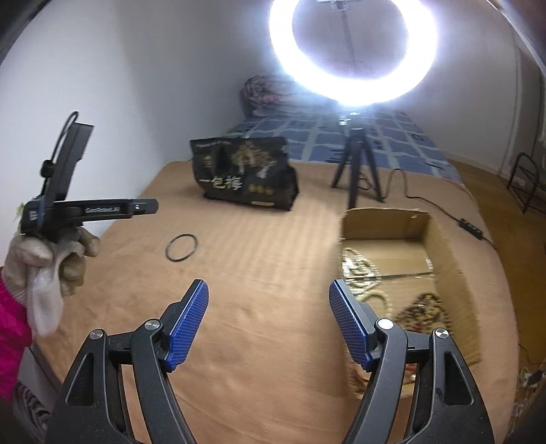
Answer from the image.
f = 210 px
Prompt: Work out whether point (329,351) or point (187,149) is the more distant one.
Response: point (187,149)

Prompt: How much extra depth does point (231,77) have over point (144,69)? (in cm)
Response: 45.2

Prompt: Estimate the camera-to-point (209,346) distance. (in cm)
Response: 24.1

